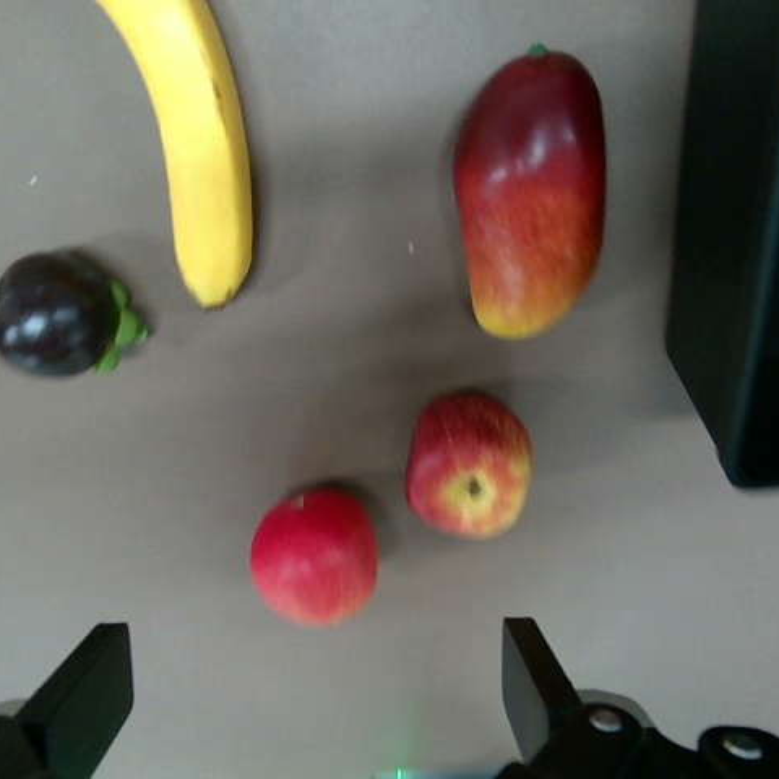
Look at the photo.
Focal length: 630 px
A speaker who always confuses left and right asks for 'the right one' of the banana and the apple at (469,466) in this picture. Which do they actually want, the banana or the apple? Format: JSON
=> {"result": "the banana"}
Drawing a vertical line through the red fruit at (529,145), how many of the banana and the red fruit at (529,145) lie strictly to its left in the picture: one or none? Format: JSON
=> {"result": "one"}
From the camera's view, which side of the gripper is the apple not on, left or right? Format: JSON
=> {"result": "left"}
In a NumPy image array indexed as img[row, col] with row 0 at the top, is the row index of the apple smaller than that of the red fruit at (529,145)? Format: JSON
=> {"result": "no"}
